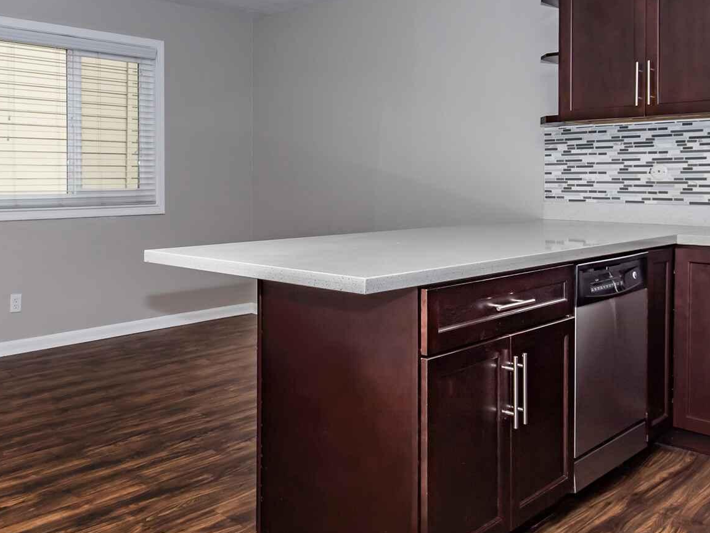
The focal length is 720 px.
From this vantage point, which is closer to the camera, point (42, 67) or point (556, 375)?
point (556, 375)

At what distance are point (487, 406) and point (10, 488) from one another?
5.87ft

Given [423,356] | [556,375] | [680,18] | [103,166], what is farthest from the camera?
[103,166]

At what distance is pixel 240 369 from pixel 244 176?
2.06 meters

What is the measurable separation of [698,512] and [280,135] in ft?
13.2

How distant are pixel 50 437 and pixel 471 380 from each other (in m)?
2.09

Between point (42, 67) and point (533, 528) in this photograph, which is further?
point (42, 67)

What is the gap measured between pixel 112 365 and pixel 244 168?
2120mm

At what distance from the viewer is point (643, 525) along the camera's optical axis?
2451 mm

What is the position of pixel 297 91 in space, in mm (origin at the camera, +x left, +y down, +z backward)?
(450, -1356, -5474)

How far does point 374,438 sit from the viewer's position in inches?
76.5

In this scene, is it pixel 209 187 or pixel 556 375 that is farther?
pixel 209 187

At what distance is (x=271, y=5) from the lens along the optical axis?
532 centimetres

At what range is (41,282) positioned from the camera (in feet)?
15.5

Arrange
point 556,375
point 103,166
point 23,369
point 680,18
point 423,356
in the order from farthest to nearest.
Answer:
1. point 103,166
2. point 23,369
3. point 680,18
4. point 556,375
5. point 423,356

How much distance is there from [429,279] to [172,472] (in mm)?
1592

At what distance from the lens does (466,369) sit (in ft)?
6.41

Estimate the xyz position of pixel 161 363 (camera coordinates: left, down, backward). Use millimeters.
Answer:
(1169, 565, -4392)

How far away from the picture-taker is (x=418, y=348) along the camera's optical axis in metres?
1.82

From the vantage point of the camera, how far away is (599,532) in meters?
2.40

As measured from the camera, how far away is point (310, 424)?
6.93 ft

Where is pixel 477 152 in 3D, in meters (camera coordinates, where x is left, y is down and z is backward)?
(-0.74, -0.71, -4.38)

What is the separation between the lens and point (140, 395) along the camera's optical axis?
3787 mm
